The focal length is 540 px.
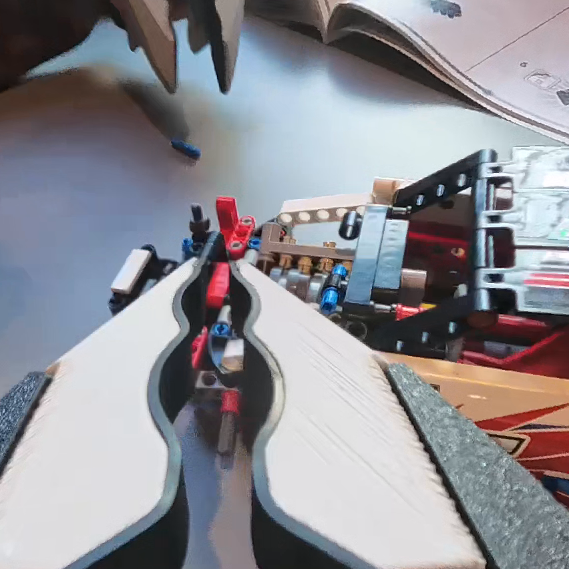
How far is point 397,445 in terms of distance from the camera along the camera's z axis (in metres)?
0.082

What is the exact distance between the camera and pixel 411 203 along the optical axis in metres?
0.207

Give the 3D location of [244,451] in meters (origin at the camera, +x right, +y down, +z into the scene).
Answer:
(-0.016, 0.062, 0.192)

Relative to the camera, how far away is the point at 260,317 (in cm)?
11.1

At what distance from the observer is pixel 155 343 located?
0.326 feet

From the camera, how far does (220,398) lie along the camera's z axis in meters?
0.208

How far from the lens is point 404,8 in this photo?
1.226ft

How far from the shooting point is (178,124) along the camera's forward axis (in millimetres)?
357

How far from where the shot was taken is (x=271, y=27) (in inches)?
17.69

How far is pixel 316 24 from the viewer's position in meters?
0.421
